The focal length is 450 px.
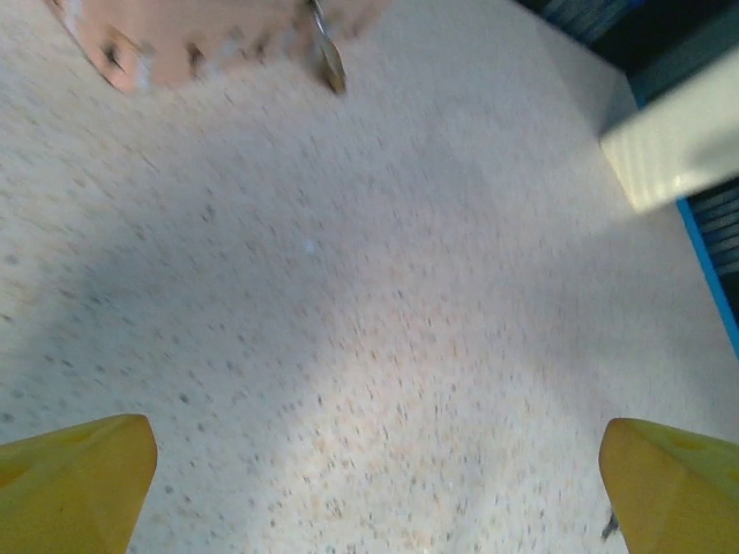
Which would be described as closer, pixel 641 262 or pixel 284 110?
pixel 284 110

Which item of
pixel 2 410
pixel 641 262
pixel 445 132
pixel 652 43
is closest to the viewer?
pixel 2 410

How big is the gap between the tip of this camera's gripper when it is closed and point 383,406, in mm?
189

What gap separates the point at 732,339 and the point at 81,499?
0.810m

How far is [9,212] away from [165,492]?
0.145 metres

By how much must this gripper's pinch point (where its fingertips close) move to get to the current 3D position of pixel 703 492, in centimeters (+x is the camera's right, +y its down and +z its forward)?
(4.8, -0.3, -2.8)

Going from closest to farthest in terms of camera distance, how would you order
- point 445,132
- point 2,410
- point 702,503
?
point 702,503, point 2,410, point 445,132

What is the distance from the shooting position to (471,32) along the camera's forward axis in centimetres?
51.5

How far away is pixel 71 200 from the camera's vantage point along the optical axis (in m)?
0.219

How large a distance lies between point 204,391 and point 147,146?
5.52 inches

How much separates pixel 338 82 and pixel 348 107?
0.022 metres

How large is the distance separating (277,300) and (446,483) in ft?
0.510

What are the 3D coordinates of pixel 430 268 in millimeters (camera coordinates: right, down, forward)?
(46, -6, 341)

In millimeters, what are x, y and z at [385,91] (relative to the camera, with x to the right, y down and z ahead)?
(13, -159, 386)

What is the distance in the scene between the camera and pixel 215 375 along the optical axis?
228 mm

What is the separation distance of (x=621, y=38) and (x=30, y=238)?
33.59 inches

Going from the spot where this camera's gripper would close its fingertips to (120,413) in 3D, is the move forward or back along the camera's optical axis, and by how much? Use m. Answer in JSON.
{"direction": "forward", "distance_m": 0.106}

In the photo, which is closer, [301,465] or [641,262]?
[301,465]

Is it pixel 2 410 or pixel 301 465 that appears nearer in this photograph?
pixel 2 410

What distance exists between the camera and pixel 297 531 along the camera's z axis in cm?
22.3

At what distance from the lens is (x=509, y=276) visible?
39.2 cm

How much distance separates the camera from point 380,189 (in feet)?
1.118

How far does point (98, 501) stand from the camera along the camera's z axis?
0.076m

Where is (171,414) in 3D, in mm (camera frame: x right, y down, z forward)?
(-93, 65, 211)

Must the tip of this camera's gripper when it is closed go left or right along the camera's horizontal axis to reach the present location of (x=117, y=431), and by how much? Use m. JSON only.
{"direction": "left", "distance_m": 0.047}

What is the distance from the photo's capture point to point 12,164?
210 millimetres

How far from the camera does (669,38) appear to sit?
0.731 metres
